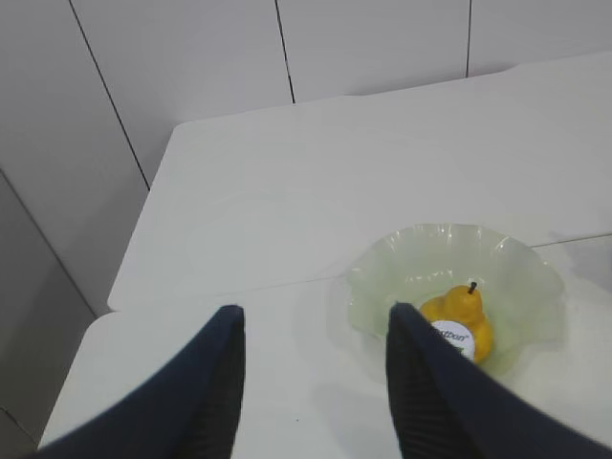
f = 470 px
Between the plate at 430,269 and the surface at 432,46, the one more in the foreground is the plate at 430,269.
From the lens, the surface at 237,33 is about 101.0 centimeters away.
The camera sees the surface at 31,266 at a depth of 121.3 centimeters.
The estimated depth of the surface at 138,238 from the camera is 75.1 centimeters.
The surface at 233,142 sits 99.0 centimeters from the camera.
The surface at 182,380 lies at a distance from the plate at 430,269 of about 52.1 centimeters.
